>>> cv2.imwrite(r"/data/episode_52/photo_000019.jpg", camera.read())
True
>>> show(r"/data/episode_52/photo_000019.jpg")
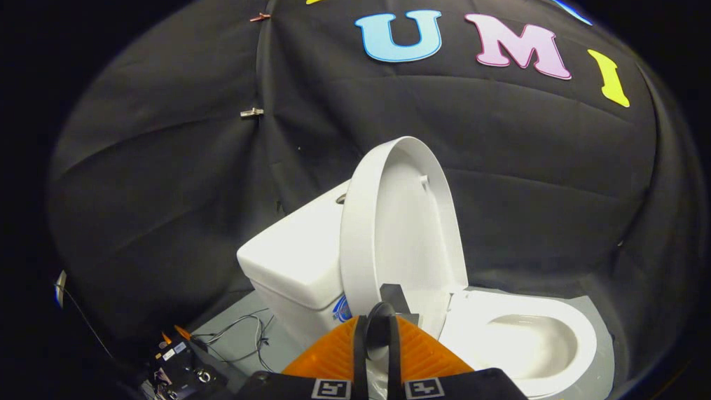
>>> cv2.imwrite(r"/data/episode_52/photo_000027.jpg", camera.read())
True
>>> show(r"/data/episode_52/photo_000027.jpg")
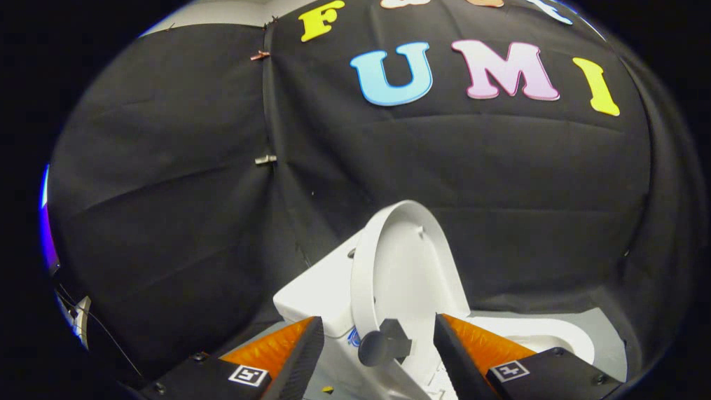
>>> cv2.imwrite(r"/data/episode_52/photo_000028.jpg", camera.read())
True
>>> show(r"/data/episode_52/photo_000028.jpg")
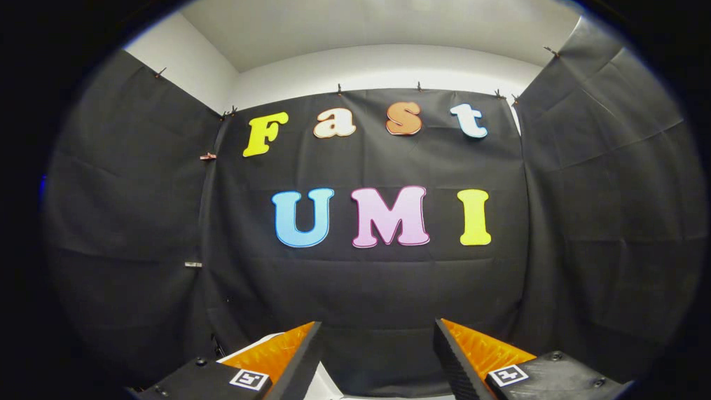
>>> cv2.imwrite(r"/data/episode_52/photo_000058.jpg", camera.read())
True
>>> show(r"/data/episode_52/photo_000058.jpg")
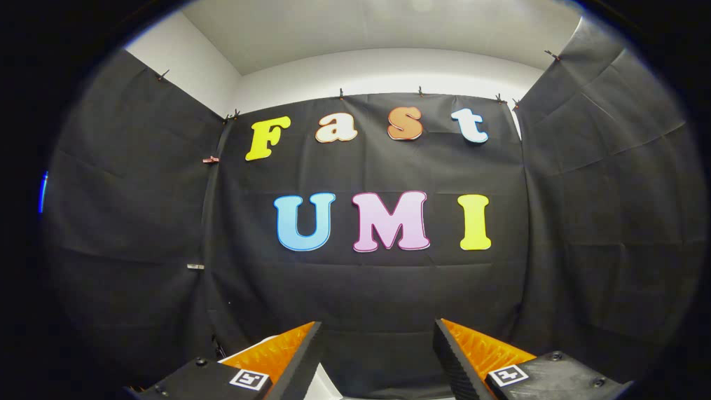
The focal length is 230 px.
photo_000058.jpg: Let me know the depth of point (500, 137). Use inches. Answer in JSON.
{"estimate_in": 48.6}
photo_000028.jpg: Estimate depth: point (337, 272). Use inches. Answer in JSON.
{"estimate_in": 39.7}
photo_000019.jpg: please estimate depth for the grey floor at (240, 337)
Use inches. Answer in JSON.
{"estimate_in": 29.9}
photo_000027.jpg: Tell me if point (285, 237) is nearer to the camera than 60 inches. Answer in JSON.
{"estimate": true}
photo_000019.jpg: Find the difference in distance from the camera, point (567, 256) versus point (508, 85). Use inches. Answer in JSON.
{"estimate_in": 3.3}
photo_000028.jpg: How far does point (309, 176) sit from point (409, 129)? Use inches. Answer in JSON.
{"estimate_in": 26.7}
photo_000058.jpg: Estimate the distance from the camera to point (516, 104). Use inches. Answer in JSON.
{"estimate_in": 49.3}
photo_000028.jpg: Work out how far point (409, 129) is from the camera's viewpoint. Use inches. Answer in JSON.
{"estimate_in": 52.6}
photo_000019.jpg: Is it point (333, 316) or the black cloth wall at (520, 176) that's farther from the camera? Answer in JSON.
{"estimate": "black cloth wall at (520, 176)"}
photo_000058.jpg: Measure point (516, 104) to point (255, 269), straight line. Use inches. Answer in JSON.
{"estimate_in": 83.5}
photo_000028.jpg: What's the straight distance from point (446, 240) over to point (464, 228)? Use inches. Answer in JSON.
{"estimate_in": 4.7}
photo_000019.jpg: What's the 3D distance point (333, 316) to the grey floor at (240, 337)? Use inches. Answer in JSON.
{"estimate_in": 37.6}
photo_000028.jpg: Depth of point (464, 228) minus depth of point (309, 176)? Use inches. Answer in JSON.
{"estimate_in": -10.8}
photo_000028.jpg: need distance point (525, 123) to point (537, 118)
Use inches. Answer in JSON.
{"estimate_in": 4.5}
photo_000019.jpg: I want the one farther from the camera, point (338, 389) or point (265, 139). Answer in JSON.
{"estimate": "point (265, 139)"}
